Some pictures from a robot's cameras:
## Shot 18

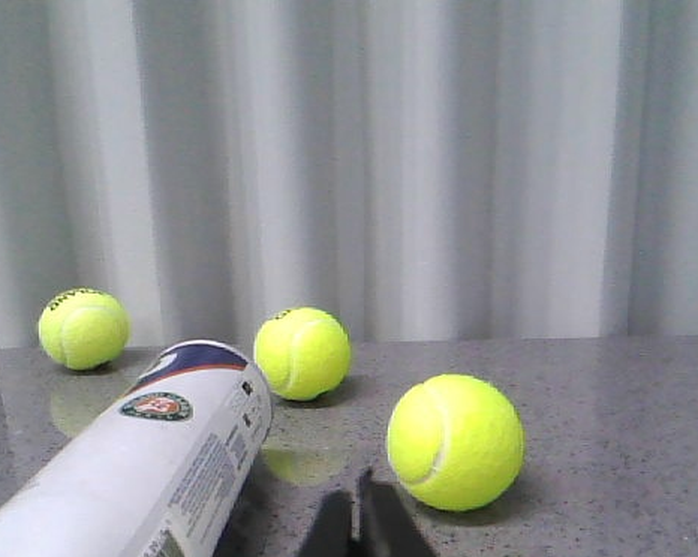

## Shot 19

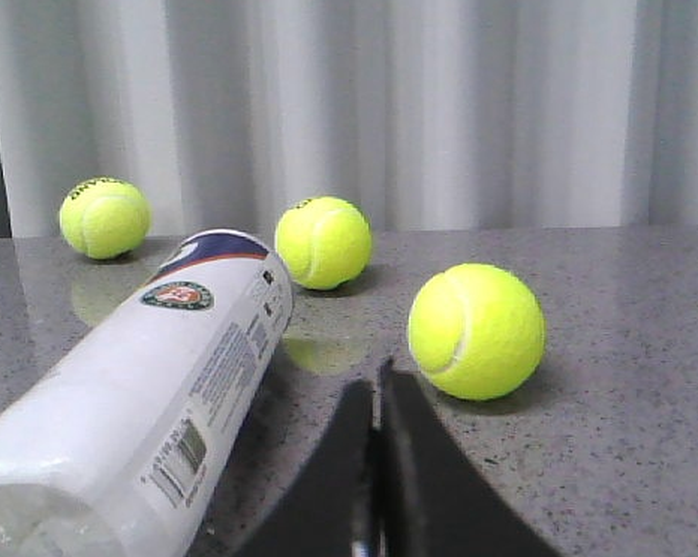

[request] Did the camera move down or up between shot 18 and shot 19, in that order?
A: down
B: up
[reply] A: down
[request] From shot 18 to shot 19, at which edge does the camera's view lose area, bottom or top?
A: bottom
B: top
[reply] B: top
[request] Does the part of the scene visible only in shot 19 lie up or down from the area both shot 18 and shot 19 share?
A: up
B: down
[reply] B: down
